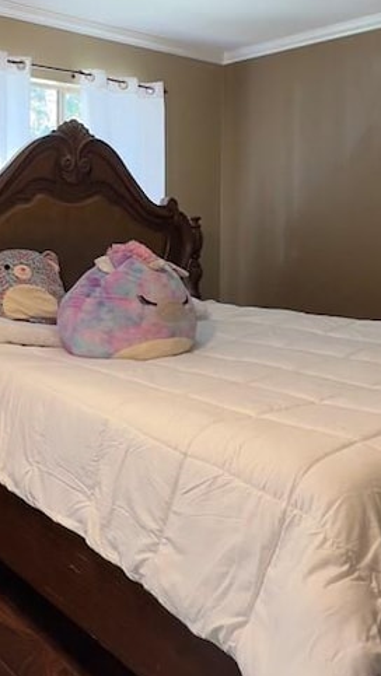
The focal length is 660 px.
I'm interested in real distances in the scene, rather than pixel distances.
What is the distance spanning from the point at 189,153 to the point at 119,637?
3.28 m

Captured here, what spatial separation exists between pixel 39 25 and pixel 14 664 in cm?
300

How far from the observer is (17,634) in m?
2.14

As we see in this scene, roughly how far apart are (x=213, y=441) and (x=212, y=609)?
0.34m

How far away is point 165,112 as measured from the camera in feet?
13.7

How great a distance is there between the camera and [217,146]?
4.60 m

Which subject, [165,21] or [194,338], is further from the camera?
[165,21]

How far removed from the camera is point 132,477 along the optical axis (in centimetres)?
174

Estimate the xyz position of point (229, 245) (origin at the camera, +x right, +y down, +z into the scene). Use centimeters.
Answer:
(26, -70, 477)

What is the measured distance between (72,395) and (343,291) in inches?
103

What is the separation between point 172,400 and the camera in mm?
1913

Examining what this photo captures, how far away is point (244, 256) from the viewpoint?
15.4ft

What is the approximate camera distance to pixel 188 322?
273 cm

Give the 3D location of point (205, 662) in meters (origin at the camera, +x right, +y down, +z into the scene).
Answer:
(0.02, 0.69, 1.60)

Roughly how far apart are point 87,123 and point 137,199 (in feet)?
1.74

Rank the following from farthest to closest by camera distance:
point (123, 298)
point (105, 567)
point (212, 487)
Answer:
point (123, 298)
point (105, 567)
point (212, 487)

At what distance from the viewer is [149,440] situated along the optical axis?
5.69 ft

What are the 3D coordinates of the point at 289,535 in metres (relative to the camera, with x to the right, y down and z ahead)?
(0.18, 0.37, 1.41)

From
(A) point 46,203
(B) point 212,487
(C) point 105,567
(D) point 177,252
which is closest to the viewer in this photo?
(B) point 212,487

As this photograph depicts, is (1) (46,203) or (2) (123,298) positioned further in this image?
(1) (46,203)

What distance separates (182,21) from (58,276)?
1.73 m

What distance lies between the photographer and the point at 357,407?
74.3 inches

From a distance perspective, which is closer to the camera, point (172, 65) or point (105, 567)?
point (105, 567)
